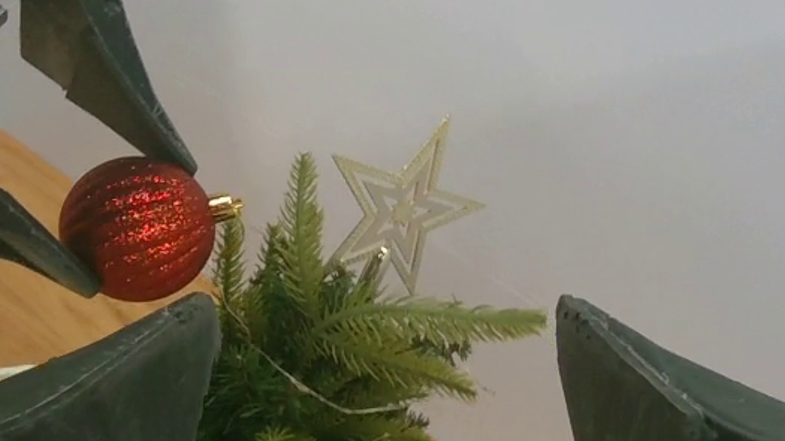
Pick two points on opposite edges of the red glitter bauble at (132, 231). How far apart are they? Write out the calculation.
Real span: about 4.9 cm
Edge pixels: (89, 266), (196, 182)
Apparent span = sqrt((196 - 89)^2 + (266 - 182)^2) = 136 px
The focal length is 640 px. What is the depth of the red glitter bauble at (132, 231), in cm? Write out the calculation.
Depth = focal length * real span / apparent span = 640 * 4.9 / 136 = 23.1 cm
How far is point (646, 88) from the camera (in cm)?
58.5
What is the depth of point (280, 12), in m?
0.694
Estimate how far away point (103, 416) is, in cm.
9.5
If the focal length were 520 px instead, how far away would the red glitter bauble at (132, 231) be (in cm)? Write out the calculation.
Depth = focal length * real span / apparent span = 520 * 4.9 / 136 = 18.7 cm
